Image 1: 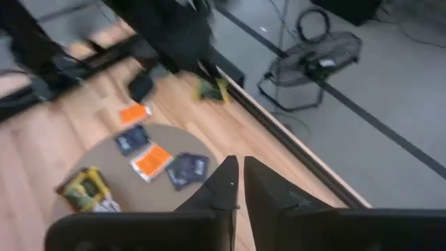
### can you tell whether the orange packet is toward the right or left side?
left

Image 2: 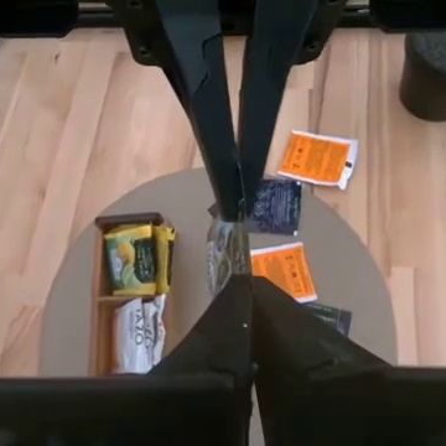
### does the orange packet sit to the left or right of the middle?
right

